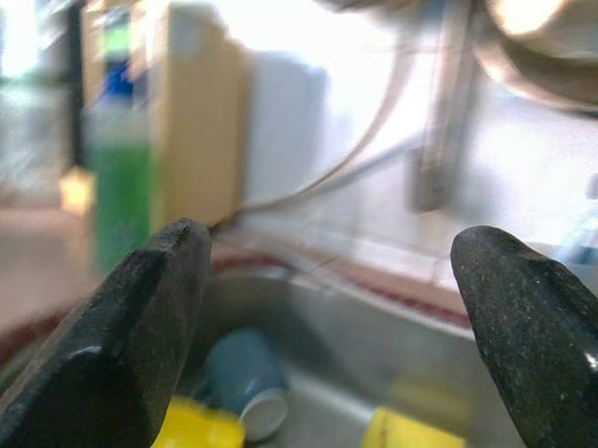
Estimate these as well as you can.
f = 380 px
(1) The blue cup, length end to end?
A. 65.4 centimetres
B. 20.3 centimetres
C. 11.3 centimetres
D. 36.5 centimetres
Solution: C. 11.3 centimetres
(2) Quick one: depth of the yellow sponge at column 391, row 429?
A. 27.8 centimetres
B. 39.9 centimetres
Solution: B. 39.9 centimetres
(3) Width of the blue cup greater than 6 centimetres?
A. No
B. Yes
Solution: B. Yes
